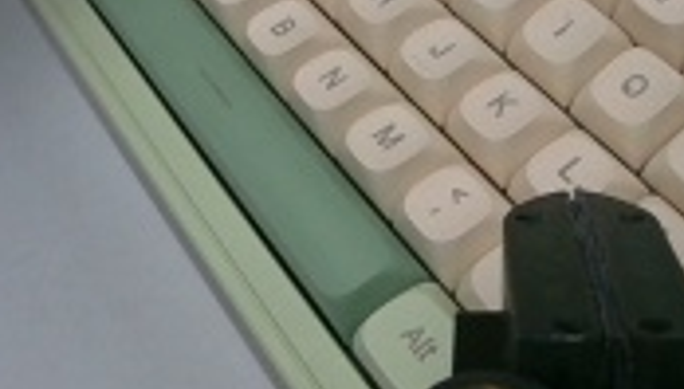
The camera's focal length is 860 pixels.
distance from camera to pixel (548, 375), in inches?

2.8 in or so.

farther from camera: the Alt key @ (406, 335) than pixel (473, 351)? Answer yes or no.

yes

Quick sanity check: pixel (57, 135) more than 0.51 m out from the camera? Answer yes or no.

no

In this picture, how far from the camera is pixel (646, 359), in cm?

It's roughly 6.7 cm from the lens.

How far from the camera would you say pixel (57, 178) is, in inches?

Approximately 8.5 in.

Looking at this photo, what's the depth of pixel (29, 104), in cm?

23.2 cm, roughly.

